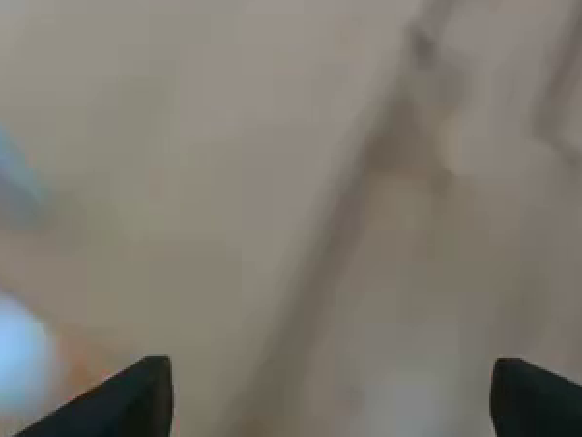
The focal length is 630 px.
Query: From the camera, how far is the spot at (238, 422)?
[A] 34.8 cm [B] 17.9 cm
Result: [A]
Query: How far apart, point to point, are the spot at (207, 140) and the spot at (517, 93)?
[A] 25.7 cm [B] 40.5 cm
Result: [A]
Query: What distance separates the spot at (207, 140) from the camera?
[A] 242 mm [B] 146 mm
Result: [A]
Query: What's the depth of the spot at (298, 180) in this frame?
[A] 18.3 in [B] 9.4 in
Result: [B]
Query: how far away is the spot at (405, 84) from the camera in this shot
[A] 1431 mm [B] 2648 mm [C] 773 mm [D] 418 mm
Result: [D]
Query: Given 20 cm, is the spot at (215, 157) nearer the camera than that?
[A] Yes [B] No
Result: [B]
